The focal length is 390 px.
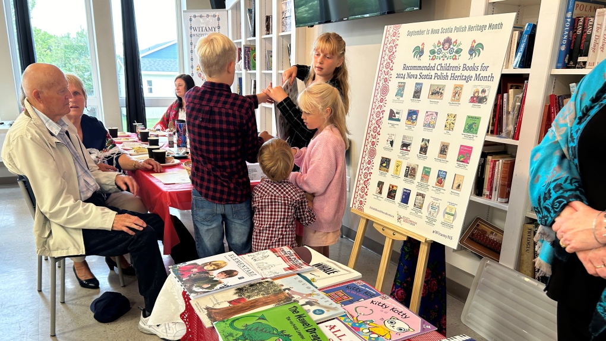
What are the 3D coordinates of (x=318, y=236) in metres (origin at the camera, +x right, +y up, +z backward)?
(0.09, -0.36, -2.13)

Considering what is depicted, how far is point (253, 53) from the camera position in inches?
193

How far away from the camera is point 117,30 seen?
18.0 ft

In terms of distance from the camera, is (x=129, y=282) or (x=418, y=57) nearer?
(x=418, y=57)

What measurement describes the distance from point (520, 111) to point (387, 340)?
1.53 metres

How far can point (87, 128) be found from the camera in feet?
8.93

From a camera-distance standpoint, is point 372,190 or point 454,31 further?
point 372,190

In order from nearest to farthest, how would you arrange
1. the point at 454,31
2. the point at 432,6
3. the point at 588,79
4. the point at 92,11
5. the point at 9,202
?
the point at 588,79, the point at 454,31, the point at 432,6, the point at 9,202, the point at 92,11

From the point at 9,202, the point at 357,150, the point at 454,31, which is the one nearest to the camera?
the point at 454,31

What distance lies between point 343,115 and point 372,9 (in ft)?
3.43

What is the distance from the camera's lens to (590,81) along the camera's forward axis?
1.01 m

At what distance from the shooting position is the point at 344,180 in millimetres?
2082

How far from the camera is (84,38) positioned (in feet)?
17.9

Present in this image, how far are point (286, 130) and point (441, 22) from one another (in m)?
1.04

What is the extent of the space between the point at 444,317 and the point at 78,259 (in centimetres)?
225

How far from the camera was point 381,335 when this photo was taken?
1017 millimetres

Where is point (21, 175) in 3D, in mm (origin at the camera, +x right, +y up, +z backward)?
(-1404, -25, -1935)

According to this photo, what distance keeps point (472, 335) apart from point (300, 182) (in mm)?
1335

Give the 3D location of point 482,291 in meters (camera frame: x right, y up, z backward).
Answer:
(0.90, -0.61, -1.94)

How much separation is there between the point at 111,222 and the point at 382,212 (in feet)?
4.29

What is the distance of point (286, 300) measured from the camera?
1.12 m

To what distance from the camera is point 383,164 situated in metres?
1.83

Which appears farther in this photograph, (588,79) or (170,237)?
(170,237)
